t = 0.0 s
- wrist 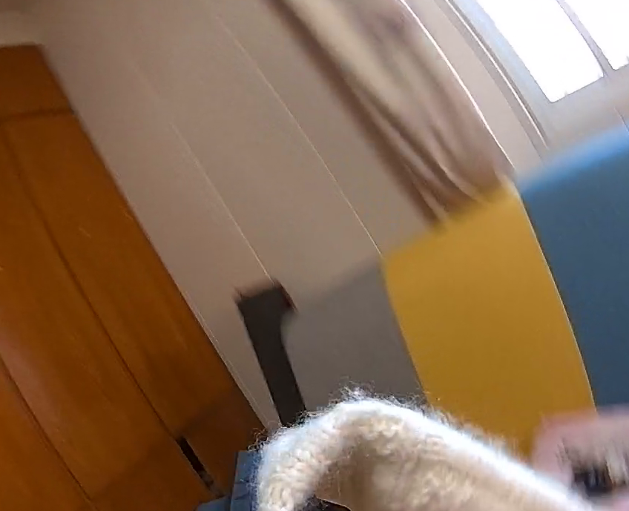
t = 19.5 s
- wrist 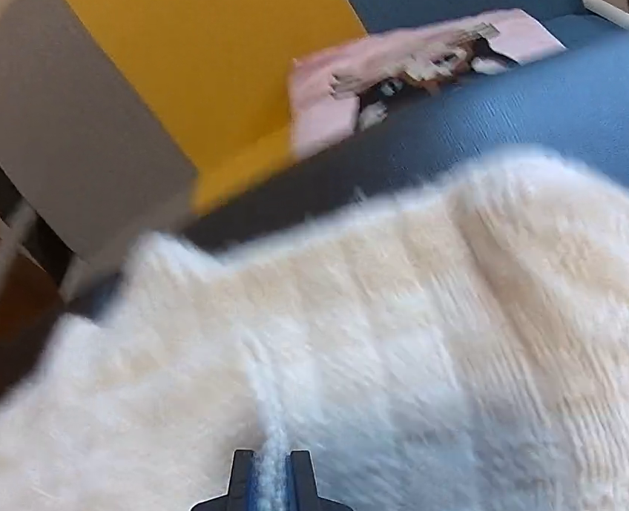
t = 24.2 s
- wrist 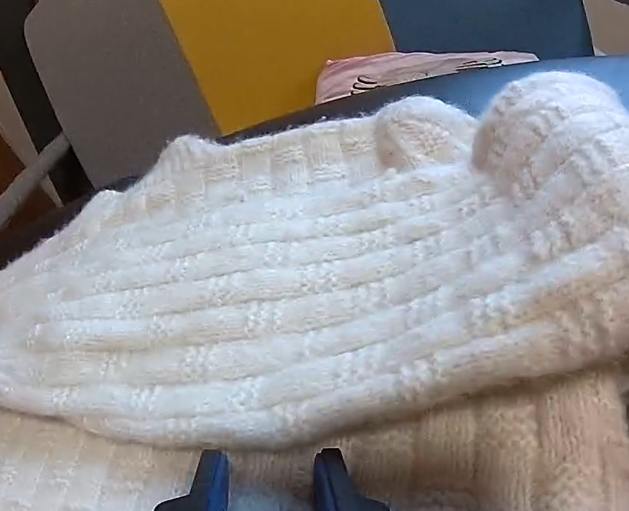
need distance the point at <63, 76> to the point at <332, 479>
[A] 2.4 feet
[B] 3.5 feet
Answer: B
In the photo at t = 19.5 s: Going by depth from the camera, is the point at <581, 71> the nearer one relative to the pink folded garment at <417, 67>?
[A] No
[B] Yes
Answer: B
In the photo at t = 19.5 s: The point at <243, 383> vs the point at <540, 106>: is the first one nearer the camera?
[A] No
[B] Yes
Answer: B
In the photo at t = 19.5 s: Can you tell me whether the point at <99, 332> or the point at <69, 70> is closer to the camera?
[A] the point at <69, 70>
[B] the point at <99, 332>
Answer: B
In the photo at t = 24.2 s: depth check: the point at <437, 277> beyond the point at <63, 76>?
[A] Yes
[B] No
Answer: B
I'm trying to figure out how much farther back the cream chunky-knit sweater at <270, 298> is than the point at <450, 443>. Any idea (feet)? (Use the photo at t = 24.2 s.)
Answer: 0.2 feet
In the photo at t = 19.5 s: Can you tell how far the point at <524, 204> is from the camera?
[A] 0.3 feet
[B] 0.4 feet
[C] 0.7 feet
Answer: B
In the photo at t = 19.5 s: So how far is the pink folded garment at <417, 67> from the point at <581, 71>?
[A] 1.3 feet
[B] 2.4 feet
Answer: A
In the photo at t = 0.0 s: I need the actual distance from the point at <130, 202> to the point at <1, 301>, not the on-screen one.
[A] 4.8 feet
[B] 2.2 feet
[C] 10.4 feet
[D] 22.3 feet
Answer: B
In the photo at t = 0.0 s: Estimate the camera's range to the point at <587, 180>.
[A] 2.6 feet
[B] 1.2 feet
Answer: A
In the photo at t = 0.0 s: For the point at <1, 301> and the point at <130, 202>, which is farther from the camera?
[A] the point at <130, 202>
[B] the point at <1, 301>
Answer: A
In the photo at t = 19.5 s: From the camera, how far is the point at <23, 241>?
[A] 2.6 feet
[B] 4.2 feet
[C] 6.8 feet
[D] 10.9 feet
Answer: A
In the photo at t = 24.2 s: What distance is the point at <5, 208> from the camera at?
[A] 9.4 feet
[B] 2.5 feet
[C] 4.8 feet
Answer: B
